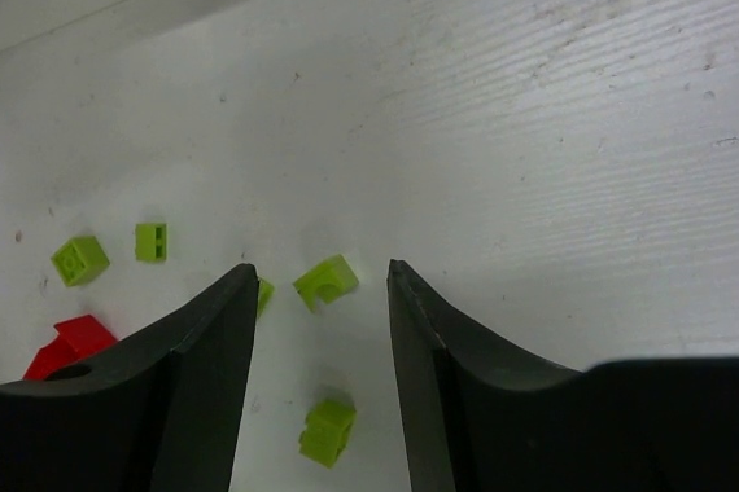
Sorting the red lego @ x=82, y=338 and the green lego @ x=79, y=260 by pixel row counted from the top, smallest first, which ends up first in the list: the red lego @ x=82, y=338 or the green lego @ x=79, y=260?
the green lego
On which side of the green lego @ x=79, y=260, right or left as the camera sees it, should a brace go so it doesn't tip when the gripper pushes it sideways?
left
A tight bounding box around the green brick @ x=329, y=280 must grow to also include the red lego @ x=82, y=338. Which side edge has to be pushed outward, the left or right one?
left
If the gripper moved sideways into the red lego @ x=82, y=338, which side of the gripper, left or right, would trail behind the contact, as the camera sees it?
right
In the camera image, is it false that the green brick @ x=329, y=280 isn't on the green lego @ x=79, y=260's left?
no
